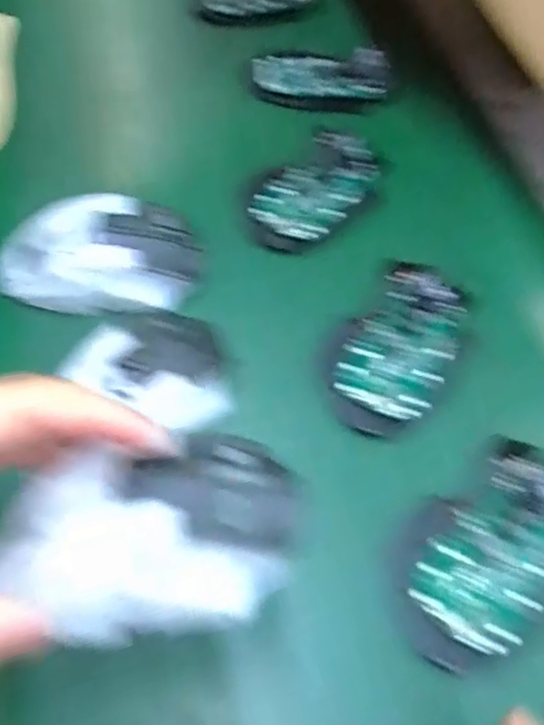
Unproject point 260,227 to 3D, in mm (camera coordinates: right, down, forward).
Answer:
(-8, -88, 417)

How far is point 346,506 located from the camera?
1.083 ft

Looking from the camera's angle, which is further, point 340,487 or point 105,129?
point 105,129

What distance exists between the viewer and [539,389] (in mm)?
367

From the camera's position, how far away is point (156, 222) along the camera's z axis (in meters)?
0.380

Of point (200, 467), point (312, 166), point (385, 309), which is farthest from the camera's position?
point (312, 166)

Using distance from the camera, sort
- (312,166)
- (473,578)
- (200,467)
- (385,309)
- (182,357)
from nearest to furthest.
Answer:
(200,467) < (473,578) < (182,357) < (385,309) < (312,166)

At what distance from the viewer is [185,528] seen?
0.702 ft

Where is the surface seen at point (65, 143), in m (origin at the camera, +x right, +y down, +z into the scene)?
(-0.166, -0.176, 0.510)

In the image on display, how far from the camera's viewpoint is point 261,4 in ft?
1.788

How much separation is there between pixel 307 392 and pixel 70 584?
0.605ft

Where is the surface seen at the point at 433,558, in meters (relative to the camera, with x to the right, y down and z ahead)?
(0.076, 0.092, 0.317)

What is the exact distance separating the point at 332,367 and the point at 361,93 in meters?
0.247

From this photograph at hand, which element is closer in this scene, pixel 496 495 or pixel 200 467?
pixel 200 467

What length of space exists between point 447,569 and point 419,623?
1.09 inches

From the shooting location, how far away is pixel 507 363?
374 mm

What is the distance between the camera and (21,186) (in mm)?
521

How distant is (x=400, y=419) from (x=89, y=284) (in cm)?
18.8

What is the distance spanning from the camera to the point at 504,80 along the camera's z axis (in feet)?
1.684

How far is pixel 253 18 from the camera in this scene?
0.537m

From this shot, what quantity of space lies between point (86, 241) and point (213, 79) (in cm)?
21.5

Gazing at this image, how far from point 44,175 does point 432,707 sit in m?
0.457

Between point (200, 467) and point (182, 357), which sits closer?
point (200, 467)
